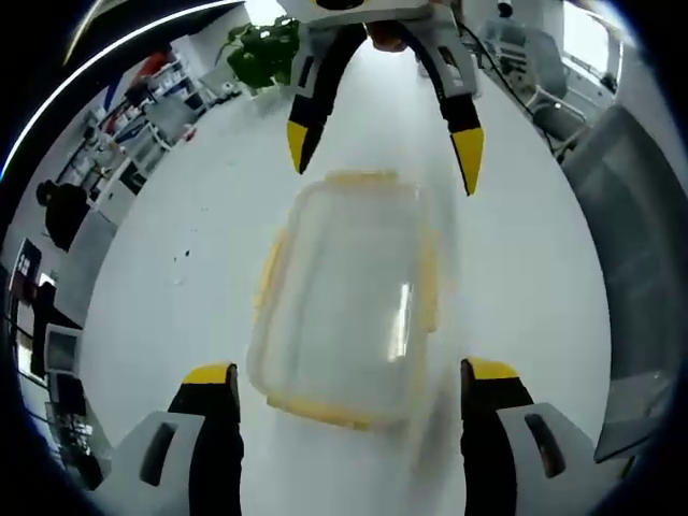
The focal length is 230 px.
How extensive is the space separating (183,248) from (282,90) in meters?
0.616

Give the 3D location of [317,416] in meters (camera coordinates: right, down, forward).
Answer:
(-0.028, 0.136, 0.162)

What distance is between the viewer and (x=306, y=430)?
0.157 m

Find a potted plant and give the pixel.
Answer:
(261, 52)

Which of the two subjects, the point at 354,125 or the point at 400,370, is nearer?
the point at 400,370

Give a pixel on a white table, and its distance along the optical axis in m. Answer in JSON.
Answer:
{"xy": [538, 269], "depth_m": 0.179}

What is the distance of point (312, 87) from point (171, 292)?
33.0cm

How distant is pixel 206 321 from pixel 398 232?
9.68 inches

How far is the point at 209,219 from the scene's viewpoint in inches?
12.55

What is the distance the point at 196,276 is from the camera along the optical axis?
0.876 feet

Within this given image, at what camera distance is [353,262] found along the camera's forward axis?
22.7 cm

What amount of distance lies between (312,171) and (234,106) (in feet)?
2.262

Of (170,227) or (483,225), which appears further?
(170,227)

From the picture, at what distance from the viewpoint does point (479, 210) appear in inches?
8.90

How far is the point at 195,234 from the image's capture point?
1.021 feet

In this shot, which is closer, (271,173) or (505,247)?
(505,247)

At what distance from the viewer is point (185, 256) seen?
0.294 m

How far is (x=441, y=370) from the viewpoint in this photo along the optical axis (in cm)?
16.3

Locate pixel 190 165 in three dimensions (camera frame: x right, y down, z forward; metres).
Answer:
(-0.431, -0.254, 0.470)
